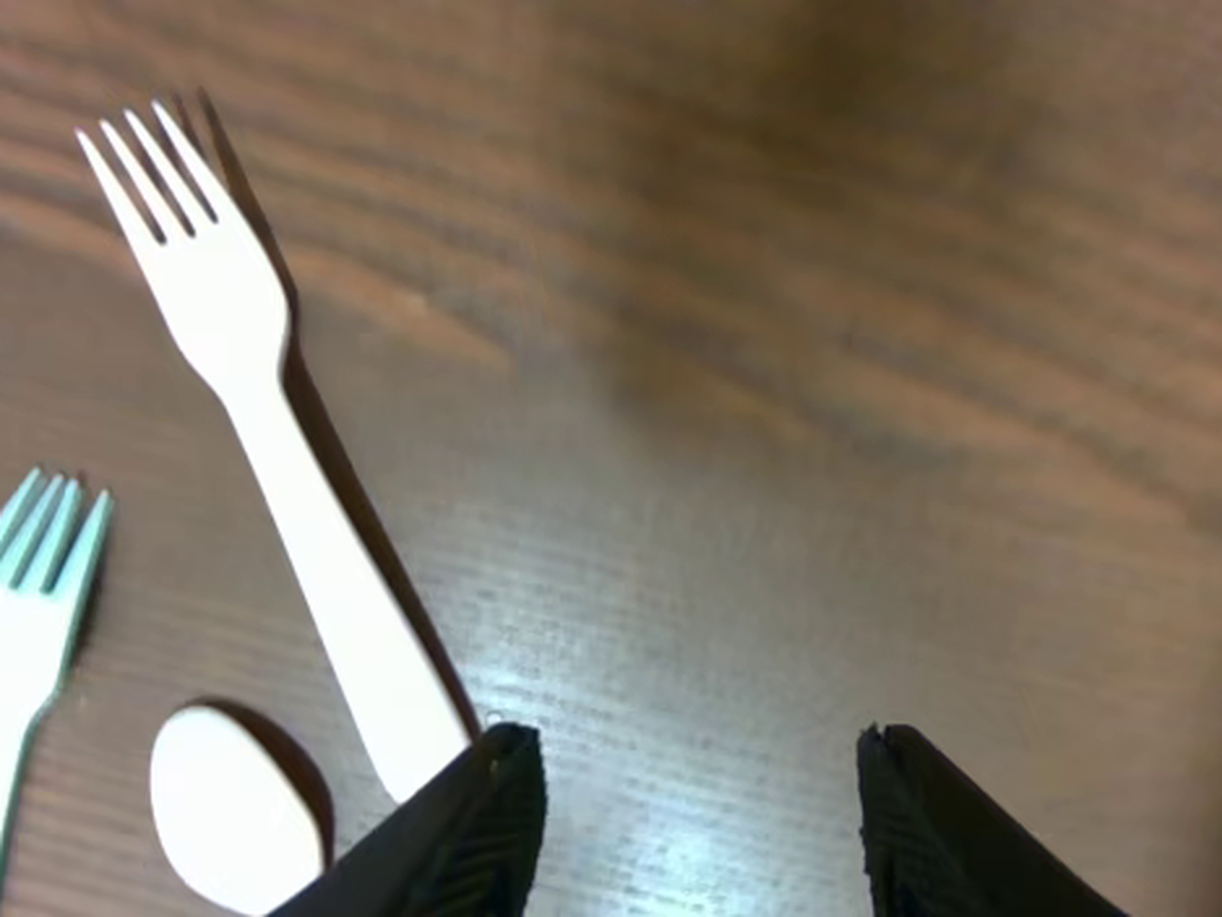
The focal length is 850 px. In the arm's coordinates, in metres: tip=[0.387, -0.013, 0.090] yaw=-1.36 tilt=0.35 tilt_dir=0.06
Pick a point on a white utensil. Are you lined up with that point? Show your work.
White utensil: pixel (235, 824)
Spot straight below the gripper: (663, 568)
Gap right in the picture ≈ -0.101 m
Gap up in the picture ≈ -0.062 m
Picture right, in the arm's axes = (cos(yaw), sin(yaw)) = (cos(-1.36), sin(-1.36)) = (0.209, -0.978)
Picture up, in the arm's axes = (-sin(yaw), cos(yaw)) = (0.978, 0.209)
Move = gap right × picture right + gap up × picture up = -0.101 × (0.209, -0.978) + (-0.062) × (0.978, 0.209) = (-0.082, 0.086) m
Goal = tip + move = (0.387, -0.013) + (-0.082, 0.086) = (0.305, 0.073) m
Length of the move = √((-0.082)² + 0.086²) = 0.119 m
Lined up (within 0.02 m)? 0.119 ≥ 0.02, so no
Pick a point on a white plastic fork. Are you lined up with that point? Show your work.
White plastic fork: pixel (201, 259)
Spot straight below the gripper: (663, 568)
Gap right in the picture ≈ -0.099 m
Gap up in the picture ≈ 0.068 m
Picture right, in the arm's axes = (cos(yaw), sin(yaw)) = (cos(-1.36), sin(-1.36)) = (0.209, -0.978)
Picture up, in the arm's axes = (-sin(yaw), cos(yaw)) = (0.978, 0.209)
Move = gap right × picture right + gap up × picture up = -0.099 × (0.209, -0.978) + 0.068 × (0.978, 0.209) = (0.046, 0.111) m
Goal = tip + move = (0.387, -0.013) + (0.046, 0.111) = (0.433, 0.098) m
Length of the move = √(0.046² + 0.111²) = 0.120 m
Lined up (within 0.02 m)? 0.120 ≥ 0.02, so no
